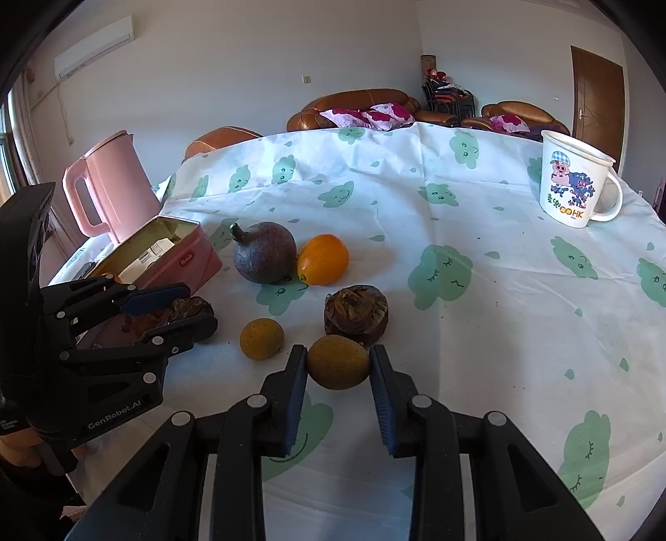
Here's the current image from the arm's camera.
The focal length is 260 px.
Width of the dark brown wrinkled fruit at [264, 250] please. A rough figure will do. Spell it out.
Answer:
forty-seven millimetres
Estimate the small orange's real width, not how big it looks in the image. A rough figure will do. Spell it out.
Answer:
thirty-six millimetres
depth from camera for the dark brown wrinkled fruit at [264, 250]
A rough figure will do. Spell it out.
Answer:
one hundred seventy-five millimetres
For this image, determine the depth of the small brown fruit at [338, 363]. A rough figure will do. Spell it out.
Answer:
one hundred five millimetres
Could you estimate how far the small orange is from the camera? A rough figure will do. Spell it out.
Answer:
one hundred seventy-four millimetres
